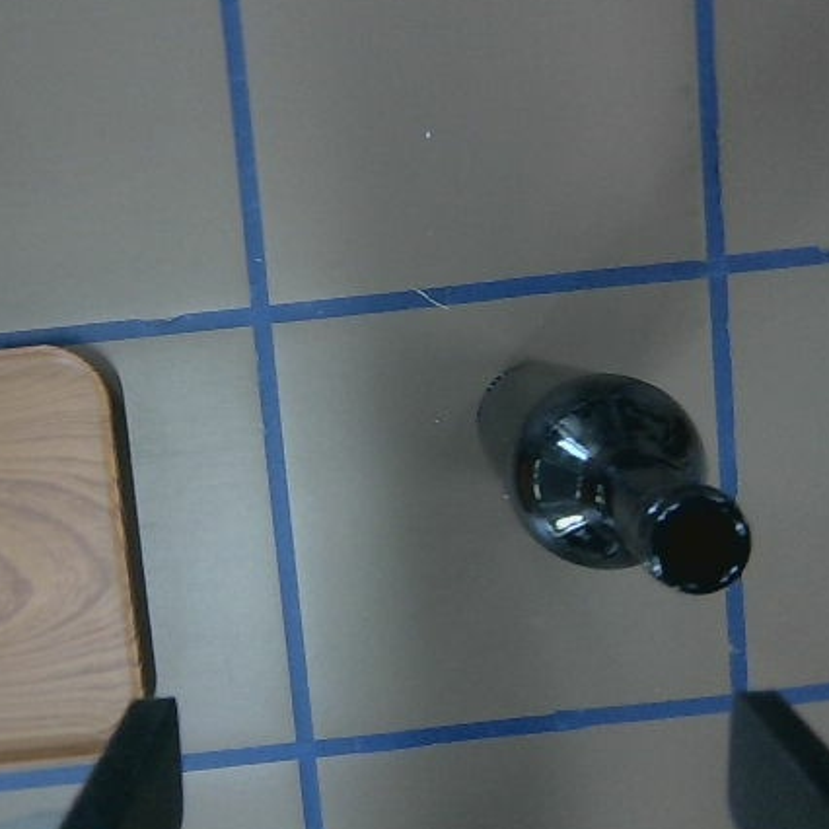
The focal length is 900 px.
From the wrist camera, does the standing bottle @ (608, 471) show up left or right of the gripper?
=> Right.
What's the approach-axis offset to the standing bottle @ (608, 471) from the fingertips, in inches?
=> 5.8 in.
